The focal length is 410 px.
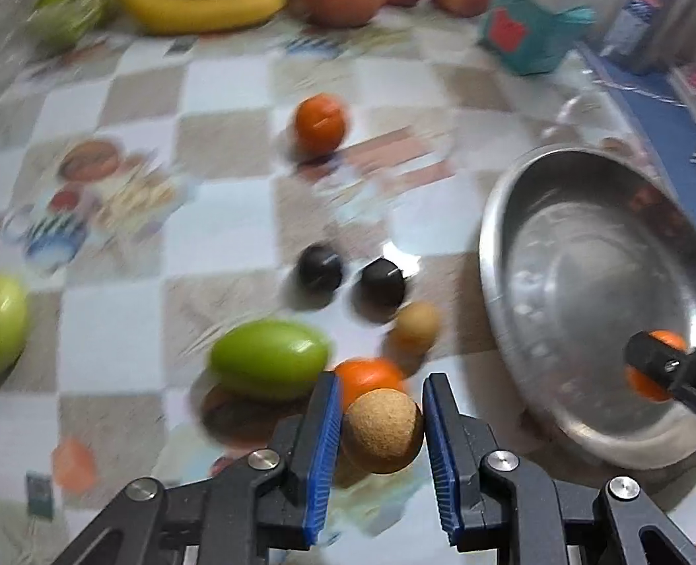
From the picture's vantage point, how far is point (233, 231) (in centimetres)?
22.5

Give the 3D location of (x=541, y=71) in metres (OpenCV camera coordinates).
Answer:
(0.190, -0.212, 0.332)

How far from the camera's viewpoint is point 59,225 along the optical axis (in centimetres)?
21.1

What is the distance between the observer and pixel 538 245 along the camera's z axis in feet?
0.811

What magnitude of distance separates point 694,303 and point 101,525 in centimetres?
37.4

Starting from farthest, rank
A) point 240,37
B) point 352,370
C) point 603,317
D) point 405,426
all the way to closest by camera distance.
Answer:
point 240,37
point 603,317
point 352,370
point 405,426

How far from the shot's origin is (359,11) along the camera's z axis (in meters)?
0.299

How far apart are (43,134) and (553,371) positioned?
1.308ft

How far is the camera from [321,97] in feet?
0.768

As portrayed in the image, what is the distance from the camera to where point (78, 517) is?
0.487ft

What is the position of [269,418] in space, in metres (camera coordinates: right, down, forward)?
(-0.039, 0.066, 0.188)

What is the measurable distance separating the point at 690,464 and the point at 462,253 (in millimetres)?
203

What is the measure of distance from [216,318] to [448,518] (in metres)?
0.165

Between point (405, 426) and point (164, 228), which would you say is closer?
point (405, 426)

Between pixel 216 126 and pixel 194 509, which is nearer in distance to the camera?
pixel 194 509

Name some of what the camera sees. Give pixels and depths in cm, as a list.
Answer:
- small tan round fruit (382,431): 10.6 cm
- lone mandarin (319,124): 23.0 cm
- checked table (239,222): 22.8 cm
- teal box (529,33): 28.8 cm

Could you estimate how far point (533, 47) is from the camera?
29.8cm

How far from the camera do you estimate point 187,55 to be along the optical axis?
0.280 metres
